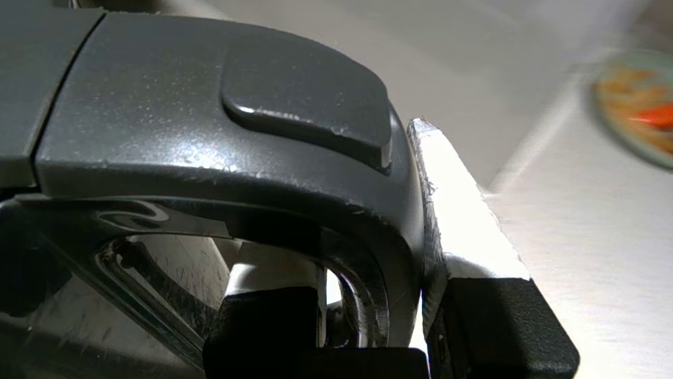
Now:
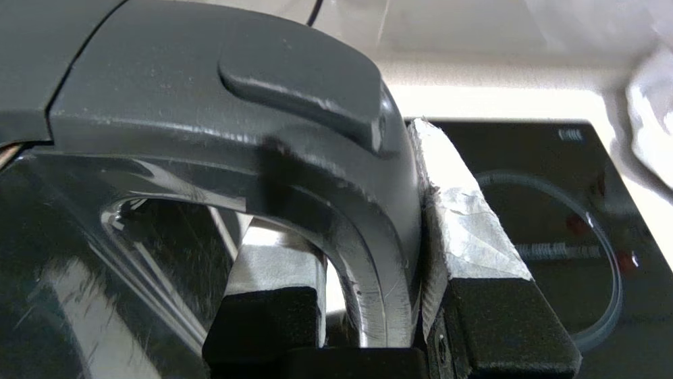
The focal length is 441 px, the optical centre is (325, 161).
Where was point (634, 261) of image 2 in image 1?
out of view
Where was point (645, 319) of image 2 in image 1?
out of view
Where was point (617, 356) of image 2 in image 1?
out of view
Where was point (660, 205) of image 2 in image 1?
out of view
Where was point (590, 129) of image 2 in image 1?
out of view
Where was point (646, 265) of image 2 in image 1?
out of view
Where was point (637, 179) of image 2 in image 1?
out of view
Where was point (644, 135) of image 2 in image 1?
out of view
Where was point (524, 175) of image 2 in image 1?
out of view
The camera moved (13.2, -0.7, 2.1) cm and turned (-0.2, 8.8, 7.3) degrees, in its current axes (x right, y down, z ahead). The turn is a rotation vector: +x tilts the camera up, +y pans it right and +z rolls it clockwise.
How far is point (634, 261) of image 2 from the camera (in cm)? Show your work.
In image 1: out of view, so can't triangulate
Depth ≈ 46.9 cm
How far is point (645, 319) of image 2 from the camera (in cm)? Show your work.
In image 1: out of view, so can't triangulate
Depth ≈ 43.2 cm
